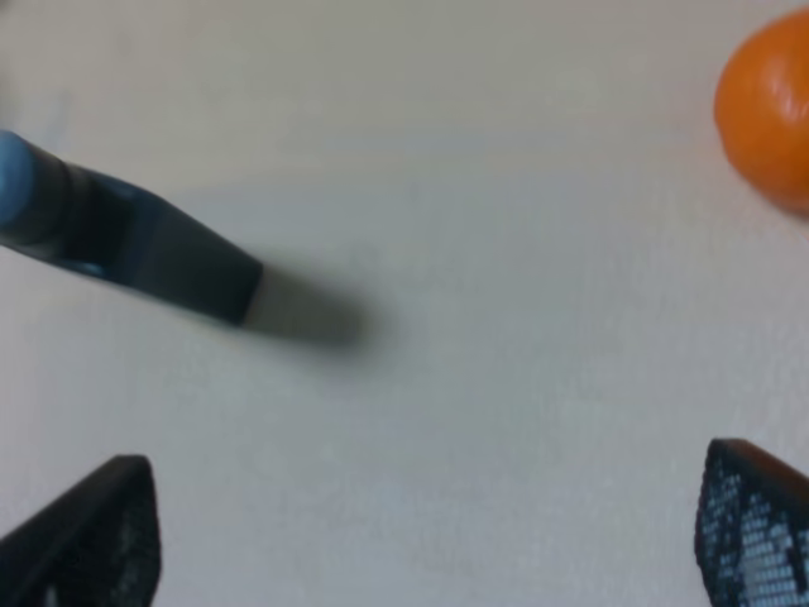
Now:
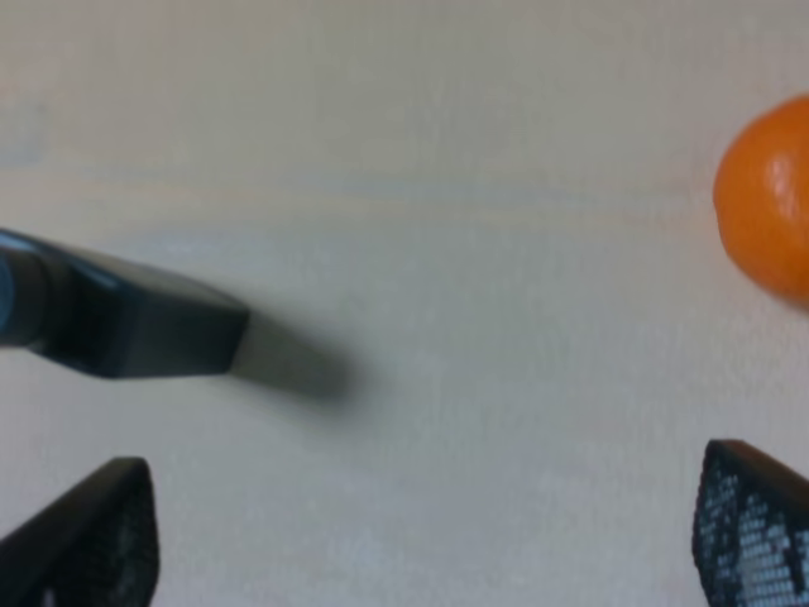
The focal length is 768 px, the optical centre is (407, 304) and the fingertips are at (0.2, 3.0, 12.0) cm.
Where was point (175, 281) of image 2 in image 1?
[191, 215]
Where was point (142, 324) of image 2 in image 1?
[158, 237]
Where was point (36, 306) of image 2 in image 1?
[53, 200]
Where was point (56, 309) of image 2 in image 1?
[73, 209]
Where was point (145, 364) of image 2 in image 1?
[160, 281]
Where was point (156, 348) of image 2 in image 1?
[170, 268]
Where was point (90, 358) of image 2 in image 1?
[104, 264]
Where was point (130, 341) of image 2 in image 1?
[146, 252]
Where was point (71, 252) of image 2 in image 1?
[92, 169]
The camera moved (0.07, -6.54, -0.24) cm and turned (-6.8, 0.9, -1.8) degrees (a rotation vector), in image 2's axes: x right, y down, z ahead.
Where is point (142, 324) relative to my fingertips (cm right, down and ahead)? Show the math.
In image 1: (158, 237)
Lens distortion: small
With the camera's turn undone = (158, 237) rotated by (6.8, -0.9, 1.8) degrees = (144, 135)
Disparity in y = 135 - 324 = -189 px
Pixels from centre = 135 - 304 = -169 px
Depth = (focal length × move down - pixels from centre × move ahead) / disparity = (768 × (-6.54) - (-169) × (-0.24)) / (-189) = (-5022.72 - 40.56) / (-189) = -5063.28 / (-189) = 26.8 cm
Right of the camera = (x - centre x) × depth / focal length = (142 - 407) × 26.8 / 768 = -9.2 cm
Down from the camera = (y - centre y) × depth / focal length = (324 - 304) × 26.8 / 768 = 0.7 cm
Offset = (right, down, depth) - fingertips = (-9.2, 0.7, 26.8) - (0.2, 3.0, 12.0) = (-9.4, -2.3, 14.8) cm
Between the fingers? no
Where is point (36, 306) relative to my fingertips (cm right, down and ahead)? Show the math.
In image 1: (53, 200)
Lens distortion: small
With the camera's turn undone = (53, 200) rotated by (6.8, -0.9, 1.8) degrees = (34, 92)
Disparity in y = 92 - 306 = -214 px
Pixels from centre = 92 - 304 = -212 px
Depth = (focal length × move down - pixels from centre × move ahead) / disparity = (768 × (-6.54) - (-212) × (-0.24)) / (-214) = (-5022.72 - 50.88) / (-214) = -5073.6 / (-214) = 23.7 cm
Right of the camera ≈ -11.3 cm
Down from the camera ≈ 0.1 cm
Offset = (right, down, depth) - fingertips = (-11.3, 0.1, 23.7) - (0.2, 3.0, 12.0) = (-11.5, -2.9, 11.7) cm
Between the fingers? no
